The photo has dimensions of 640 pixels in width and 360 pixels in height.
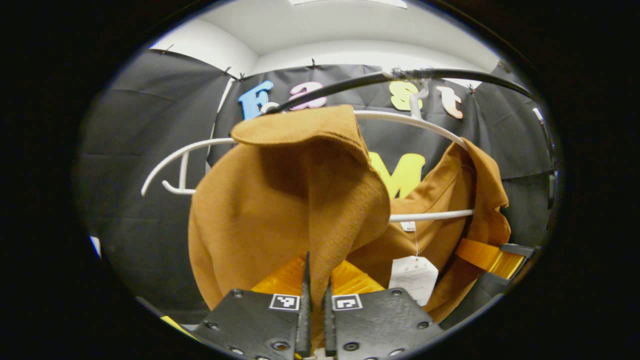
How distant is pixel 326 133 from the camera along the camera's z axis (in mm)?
66

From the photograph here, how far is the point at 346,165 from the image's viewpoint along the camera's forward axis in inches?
3.52

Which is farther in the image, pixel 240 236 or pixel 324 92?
pixel 324 92

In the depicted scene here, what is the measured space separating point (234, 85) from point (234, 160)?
4.118 feet

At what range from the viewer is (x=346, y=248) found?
90 millimetres

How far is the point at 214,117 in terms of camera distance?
775mm

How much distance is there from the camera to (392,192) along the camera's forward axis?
63.5cm

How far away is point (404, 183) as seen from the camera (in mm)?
624

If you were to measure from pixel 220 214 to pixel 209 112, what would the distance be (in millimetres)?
1038

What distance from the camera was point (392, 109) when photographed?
66.1cm

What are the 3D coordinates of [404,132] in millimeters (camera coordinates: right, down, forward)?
(398, -273, 647)

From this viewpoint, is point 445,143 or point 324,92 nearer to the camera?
point 324,92

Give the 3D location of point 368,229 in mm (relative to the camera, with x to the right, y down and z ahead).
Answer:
(31, 35, 97)

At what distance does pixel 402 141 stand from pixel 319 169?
2.299ft

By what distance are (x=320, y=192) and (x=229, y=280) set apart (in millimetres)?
117

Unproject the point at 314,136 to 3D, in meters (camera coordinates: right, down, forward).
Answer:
(-0.002, -0.023, 0.065)

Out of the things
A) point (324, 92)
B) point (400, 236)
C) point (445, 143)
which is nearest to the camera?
point (400, 236)

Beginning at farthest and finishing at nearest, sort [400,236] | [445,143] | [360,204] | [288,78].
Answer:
[288,78] > [445,143] > [400,236] > [360,204]

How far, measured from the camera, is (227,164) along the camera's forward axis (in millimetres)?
104

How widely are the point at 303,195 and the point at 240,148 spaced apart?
61mm

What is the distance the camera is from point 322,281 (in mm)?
82

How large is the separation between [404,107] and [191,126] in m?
1.17

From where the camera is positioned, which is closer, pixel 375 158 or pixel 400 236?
pixel 400 236
